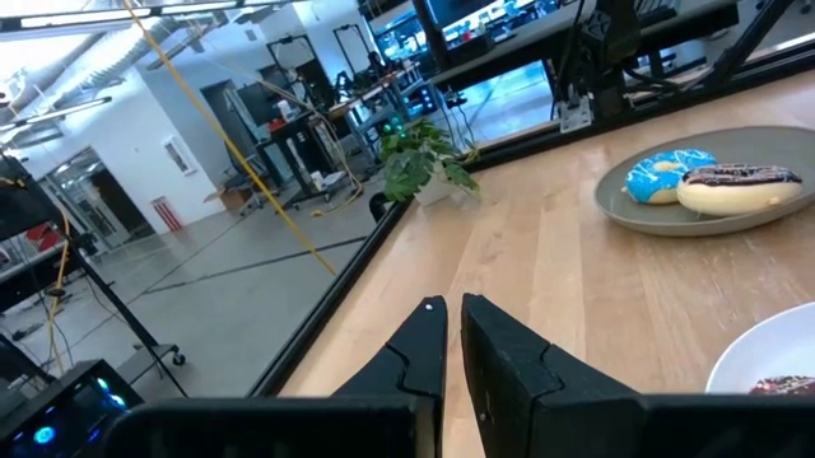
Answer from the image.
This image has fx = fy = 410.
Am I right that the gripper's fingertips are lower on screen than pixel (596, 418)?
no

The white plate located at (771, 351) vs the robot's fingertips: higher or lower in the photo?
lower

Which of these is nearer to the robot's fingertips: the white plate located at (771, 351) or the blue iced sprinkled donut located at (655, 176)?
white plate

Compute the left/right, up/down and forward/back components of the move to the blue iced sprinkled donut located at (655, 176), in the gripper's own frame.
0.235 m to the right, 0.032 m down and 0.313 m forward

